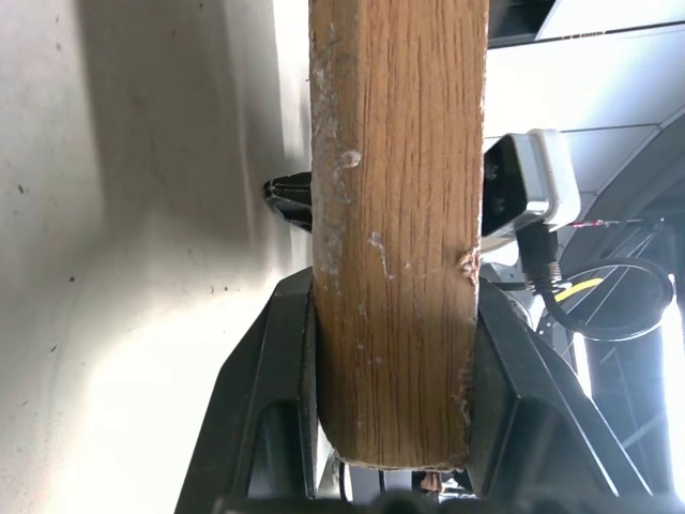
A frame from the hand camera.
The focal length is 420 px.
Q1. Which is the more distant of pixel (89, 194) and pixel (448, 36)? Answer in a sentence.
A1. Pixel (89, 194) sits farther back.

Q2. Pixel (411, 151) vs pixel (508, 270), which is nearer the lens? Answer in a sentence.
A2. That's pixel (411, 151).

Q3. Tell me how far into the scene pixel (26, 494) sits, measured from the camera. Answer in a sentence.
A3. I'd say 0.076 metres.

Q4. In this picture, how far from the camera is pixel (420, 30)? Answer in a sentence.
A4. Its depth is about 0.066 metres.

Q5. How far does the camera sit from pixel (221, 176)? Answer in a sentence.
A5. Pixel (221, 176) sits about 0.142 metres away.

